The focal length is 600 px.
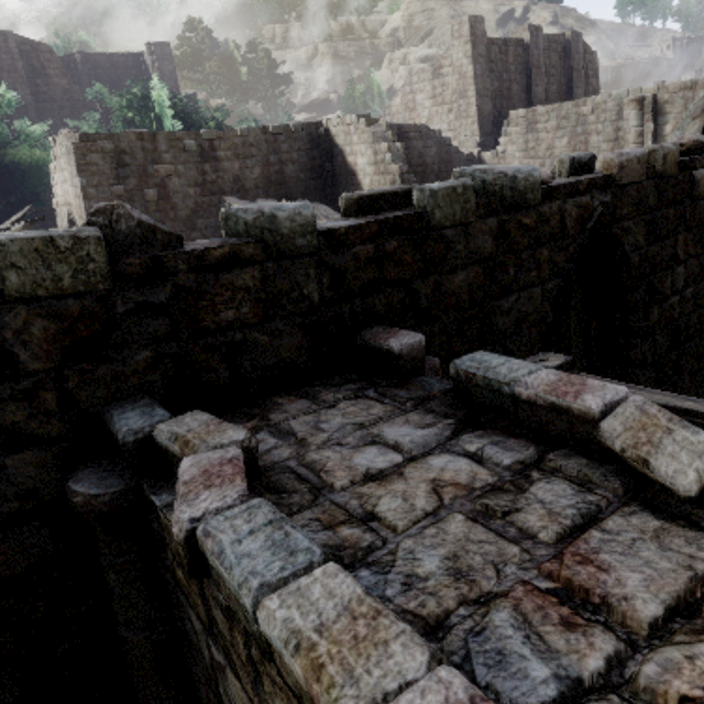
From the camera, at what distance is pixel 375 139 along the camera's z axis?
23766 mm

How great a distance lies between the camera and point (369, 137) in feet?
78.9

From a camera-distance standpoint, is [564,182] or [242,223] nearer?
[242,223]

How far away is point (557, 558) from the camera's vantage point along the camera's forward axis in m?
2.20

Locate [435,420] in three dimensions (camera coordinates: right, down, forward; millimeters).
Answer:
(508, 399, 3524)

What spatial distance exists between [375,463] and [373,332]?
62.5 inches

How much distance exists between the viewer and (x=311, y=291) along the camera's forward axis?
4.38 m

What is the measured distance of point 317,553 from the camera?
2.05 metres

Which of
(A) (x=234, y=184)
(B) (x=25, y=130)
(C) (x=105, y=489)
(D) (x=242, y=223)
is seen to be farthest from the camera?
(B) (x=25, y=130)

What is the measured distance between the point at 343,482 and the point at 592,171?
225 inches

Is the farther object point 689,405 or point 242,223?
point 242,223

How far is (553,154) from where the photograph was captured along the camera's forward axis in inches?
1098

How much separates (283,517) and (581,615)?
1.09m

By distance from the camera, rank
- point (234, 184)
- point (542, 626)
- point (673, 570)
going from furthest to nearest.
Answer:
point (234, 184) → point (673, 570) → point (542, 626)

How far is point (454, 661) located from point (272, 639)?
0.56m

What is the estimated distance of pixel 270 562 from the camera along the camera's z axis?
204cm

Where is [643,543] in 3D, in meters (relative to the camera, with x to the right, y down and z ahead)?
(1.12, 0.73, 2.20)

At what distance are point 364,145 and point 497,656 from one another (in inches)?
968

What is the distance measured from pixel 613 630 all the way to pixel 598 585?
0.21 metres

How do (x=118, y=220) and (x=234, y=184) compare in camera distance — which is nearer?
(x=118, y=220)

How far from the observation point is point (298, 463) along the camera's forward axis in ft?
10.7

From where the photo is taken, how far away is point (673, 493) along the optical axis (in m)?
2.38

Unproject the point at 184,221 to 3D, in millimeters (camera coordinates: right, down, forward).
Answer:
(-6294, -5055, 23779)
